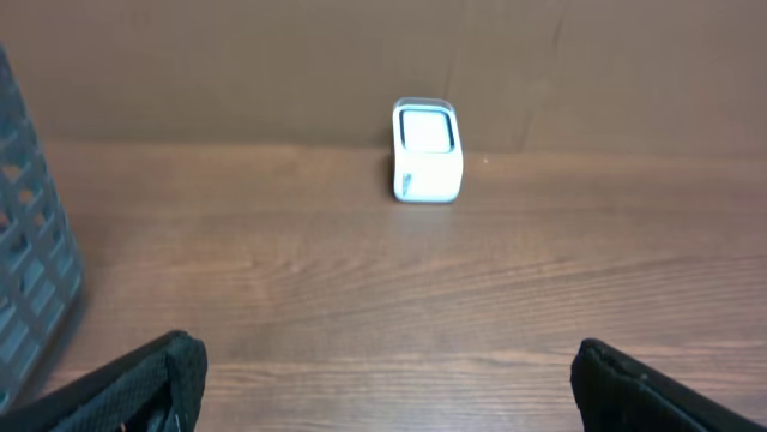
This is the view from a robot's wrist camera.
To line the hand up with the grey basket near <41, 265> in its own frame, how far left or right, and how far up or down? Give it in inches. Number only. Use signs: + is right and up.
(-9.9, -3.3)

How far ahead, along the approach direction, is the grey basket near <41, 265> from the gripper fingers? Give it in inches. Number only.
6.5

